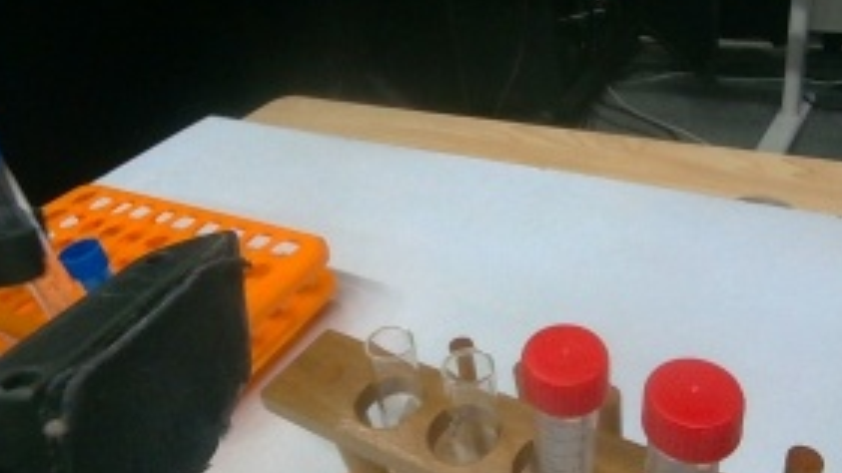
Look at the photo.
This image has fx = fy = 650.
### If the two vertical halves of the frame changed places, would the part of the orange rack at 139,223 be found to the right of the centre line? Format: JSON
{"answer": "yes"}

### Starting from the centre of the picture, which direction leads toward the red cap at 693,396, right or left? Format: JSON
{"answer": "right"}

